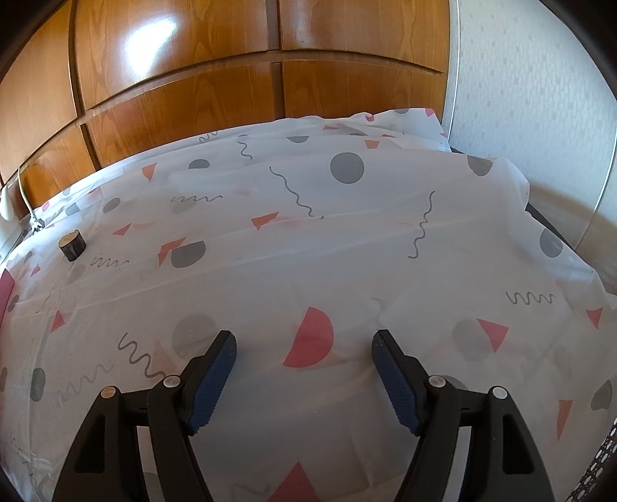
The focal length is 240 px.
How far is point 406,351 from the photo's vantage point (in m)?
0.113

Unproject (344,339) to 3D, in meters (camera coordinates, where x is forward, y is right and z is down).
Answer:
(0.120, 0.022, 0.037)

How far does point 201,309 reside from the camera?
13.7 cm

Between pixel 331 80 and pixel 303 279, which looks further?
pixel 331 80

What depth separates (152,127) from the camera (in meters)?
0.310

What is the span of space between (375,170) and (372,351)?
0.521 ft

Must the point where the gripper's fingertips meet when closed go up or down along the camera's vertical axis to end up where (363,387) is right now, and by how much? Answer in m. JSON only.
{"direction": "down", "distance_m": 0.020}

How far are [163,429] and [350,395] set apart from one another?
0.268 ft

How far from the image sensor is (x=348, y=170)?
7.89 inches

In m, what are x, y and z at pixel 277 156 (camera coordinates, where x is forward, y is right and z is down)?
(0.267, -0.032, -0.138)

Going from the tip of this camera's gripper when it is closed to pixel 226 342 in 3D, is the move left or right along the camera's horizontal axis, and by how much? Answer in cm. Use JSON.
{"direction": "left", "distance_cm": 3.7}

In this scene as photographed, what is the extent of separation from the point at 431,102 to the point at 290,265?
53.2cm

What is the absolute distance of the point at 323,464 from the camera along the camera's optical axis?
76 millimetres

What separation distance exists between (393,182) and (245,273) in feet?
0.495

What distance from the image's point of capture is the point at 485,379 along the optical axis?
0.093 meters

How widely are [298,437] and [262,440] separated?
0.016 meters

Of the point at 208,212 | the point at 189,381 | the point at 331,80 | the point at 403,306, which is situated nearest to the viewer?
the point at 189,381

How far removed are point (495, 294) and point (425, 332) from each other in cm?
7.5

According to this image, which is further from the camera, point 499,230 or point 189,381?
point 499,230

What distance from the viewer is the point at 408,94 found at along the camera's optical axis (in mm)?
363

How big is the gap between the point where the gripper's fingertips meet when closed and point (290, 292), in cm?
2.8

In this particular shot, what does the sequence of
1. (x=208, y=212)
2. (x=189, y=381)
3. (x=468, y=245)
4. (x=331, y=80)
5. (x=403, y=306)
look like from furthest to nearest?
(x=331, y=80) → (x=208, y=212) → (x=468, y=245) → (x=403, y=306) → (x=189, y=381)

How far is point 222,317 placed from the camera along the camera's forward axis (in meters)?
0.133

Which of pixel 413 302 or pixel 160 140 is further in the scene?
pixel 160 140

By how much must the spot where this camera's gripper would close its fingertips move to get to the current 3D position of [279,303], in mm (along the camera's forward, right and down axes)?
(9, -15, -17)

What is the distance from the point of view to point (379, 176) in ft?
0.642

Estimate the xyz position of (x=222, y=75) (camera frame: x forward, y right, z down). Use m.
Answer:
(0.286, -0.136, -0.329)
